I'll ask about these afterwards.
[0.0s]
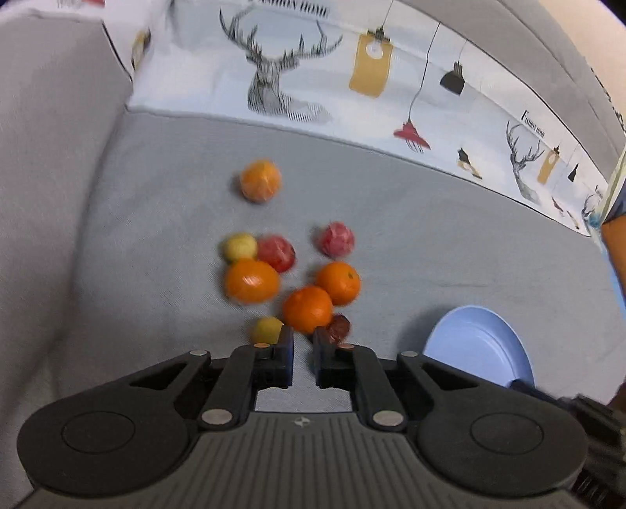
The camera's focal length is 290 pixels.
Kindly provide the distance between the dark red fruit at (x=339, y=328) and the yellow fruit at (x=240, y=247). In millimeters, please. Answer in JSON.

{"estimate_mm": 98}

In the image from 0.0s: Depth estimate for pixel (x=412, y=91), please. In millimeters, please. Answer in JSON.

{"estimate_mm": 423}

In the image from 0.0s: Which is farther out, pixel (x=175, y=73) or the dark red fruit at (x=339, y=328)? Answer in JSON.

{"estimate": "pixel (x=175, y=73)"}

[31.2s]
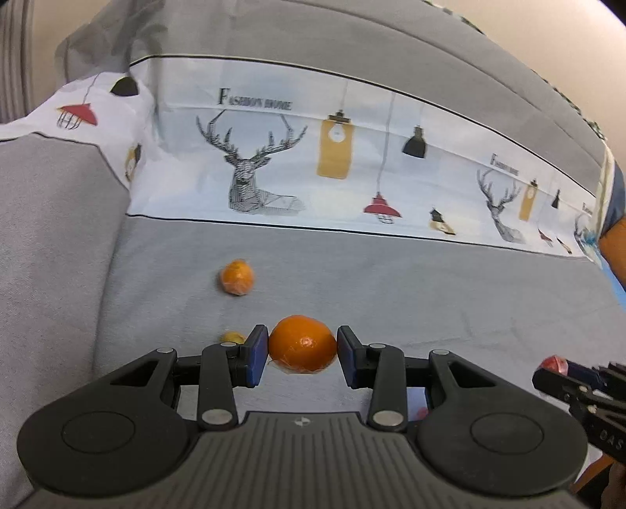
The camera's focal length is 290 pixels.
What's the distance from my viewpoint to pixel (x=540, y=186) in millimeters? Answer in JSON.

{"estimate_mm": 640}

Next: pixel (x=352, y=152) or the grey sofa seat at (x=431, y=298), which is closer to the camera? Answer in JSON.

{"estimate": "grey sofa seat at (x=431, y=298)"}

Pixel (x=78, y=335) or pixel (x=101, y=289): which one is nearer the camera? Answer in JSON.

{"estimate": "pixel (x=78, y=335)"}

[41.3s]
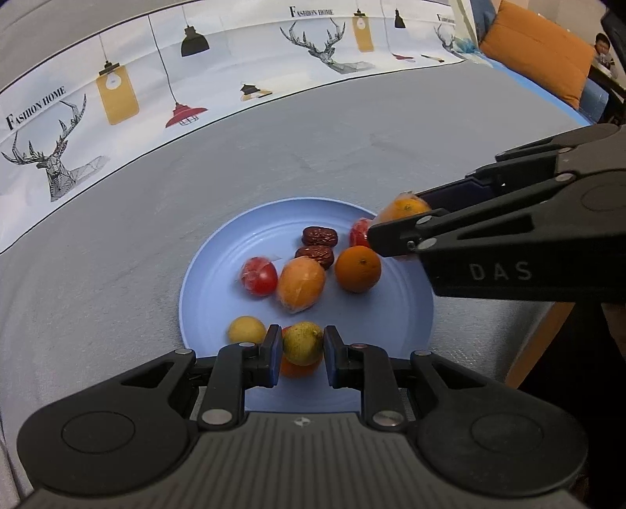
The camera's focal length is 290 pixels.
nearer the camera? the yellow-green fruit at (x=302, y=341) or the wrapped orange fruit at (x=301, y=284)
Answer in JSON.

{"estimate": "yellow-green fruit"}

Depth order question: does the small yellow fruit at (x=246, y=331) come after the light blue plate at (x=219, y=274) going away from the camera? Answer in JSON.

{"estimate": false}

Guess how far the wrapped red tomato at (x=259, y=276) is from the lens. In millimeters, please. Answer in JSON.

{"estimate_mm": 223}

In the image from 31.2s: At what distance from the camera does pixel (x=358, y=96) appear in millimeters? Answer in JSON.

{"estimate_mm": 466}

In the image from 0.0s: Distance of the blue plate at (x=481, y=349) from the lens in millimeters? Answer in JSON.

{"estimate_mm": 268}

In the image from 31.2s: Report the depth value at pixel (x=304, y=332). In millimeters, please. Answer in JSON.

{"estimate_mm": 146}

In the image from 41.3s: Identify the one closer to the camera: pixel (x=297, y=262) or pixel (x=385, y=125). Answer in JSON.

{"estimate": "pixel (x=297, y=262)"}

